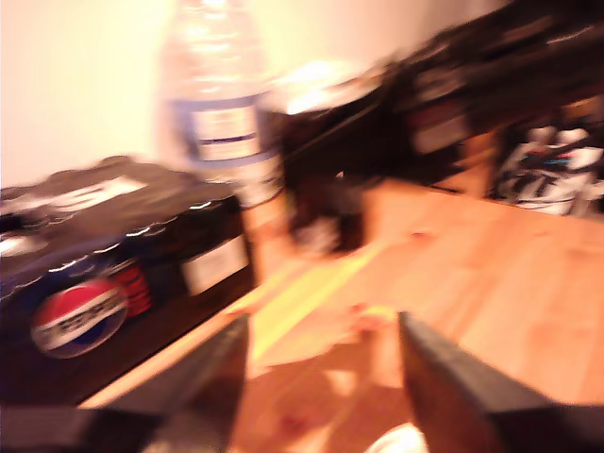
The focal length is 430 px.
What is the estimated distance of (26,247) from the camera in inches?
14.11

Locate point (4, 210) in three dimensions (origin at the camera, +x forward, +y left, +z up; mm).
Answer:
(421, 299, 20)

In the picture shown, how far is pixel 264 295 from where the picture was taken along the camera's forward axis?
472 millimetres

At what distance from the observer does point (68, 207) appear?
41.7 centimetres

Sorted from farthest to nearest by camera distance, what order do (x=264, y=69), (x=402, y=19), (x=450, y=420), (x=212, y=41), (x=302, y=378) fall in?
(x=402, y=19)
(x=264, y=69)
(x=212, y=41)
(x=302, y=378)
(x=450, y=420)

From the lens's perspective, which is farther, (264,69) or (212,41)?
(264,69)

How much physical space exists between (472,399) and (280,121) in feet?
0.603

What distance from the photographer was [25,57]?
0.500 metres

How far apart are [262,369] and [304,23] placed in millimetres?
650

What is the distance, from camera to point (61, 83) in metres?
0.539

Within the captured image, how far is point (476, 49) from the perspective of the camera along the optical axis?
0.211 meters

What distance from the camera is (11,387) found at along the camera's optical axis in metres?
0.306

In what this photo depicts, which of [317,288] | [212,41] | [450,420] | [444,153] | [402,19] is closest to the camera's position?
[450,420]

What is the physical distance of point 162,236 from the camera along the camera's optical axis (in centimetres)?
38.0

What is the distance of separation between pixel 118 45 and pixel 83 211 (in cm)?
29.0

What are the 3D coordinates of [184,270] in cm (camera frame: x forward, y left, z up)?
(40.3, 11.7, -3.6)

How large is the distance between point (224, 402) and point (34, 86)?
55.6cm

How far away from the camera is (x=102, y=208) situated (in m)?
0.414

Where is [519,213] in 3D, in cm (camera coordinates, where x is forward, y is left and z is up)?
(60.8, -29.9, 2.5)

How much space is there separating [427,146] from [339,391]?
0.230m

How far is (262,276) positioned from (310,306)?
0.272ft

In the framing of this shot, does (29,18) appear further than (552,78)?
Yes

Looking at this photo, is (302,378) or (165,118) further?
(165,118)
